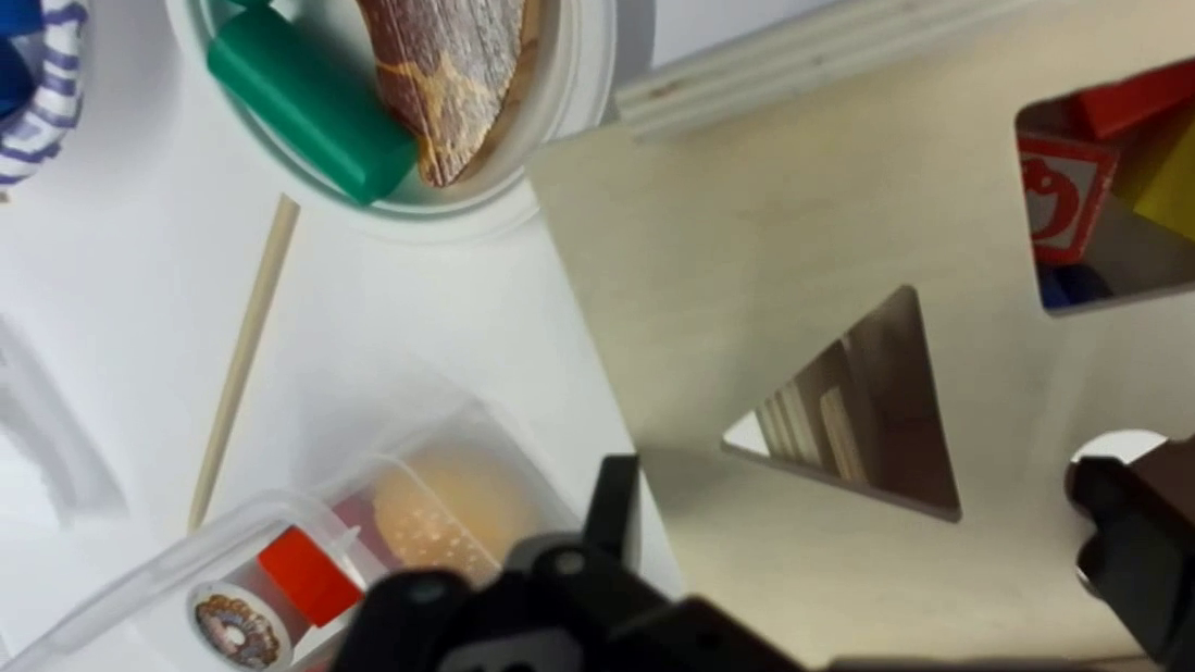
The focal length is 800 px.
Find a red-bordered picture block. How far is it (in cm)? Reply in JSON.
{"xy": [1066, 166], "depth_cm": 20.9}
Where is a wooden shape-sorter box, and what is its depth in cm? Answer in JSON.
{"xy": [746, 226], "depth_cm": 13.9}
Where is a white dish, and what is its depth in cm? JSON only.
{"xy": [596, 45], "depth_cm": 24.0}
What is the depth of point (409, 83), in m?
0.26
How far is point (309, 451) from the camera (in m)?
0.36
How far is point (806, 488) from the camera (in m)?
0.16
